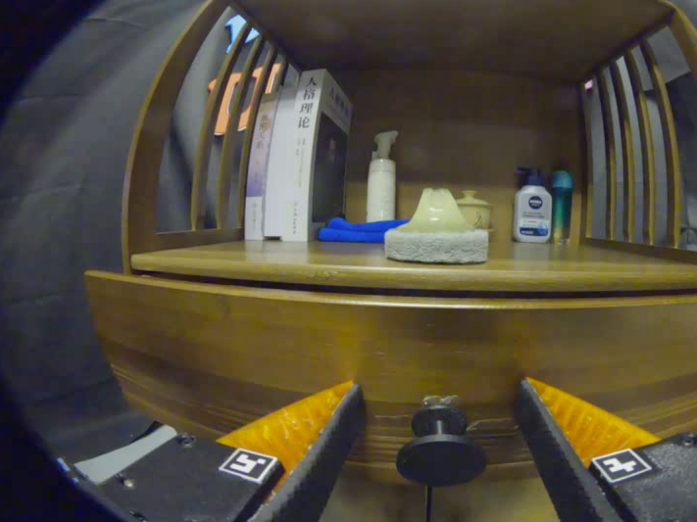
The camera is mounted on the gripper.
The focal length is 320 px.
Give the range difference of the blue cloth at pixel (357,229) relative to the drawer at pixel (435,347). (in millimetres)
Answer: 299 millimeters farther.
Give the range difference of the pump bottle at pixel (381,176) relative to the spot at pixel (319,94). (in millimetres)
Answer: 129 millimeters farther.
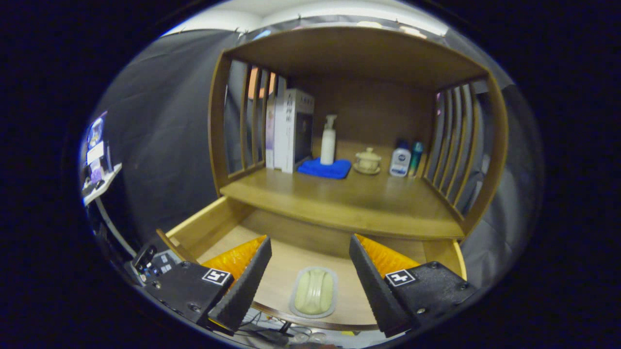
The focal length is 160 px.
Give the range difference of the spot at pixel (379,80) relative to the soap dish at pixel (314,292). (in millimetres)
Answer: 202 millimeters farther.
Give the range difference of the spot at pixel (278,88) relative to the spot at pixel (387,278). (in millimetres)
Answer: 380 millimeters farther.
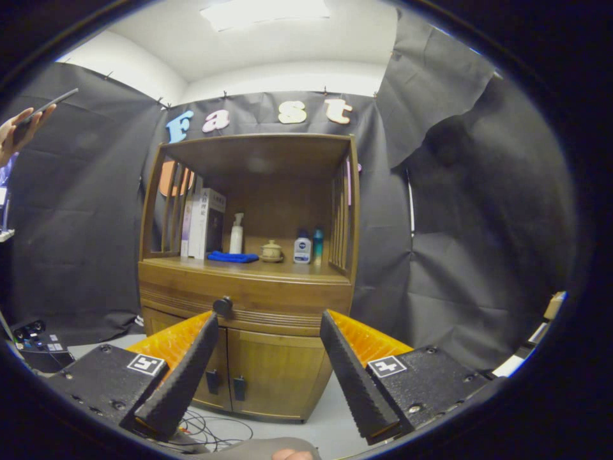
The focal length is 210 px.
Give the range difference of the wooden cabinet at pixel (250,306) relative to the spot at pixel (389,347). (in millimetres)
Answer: 320 millimeters farther.
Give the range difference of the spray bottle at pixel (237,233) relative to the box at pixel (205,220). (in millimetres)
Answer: 105 millimeters farther.
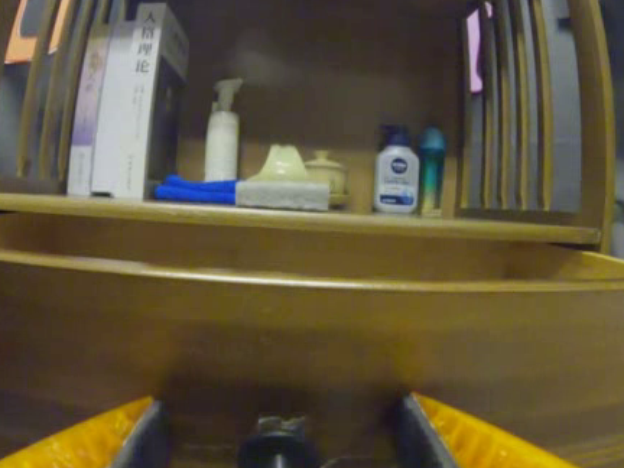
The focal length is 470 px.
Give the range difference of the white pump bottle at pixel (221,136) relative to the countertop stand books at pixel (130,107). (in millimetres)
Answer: 111 millimeters farther.
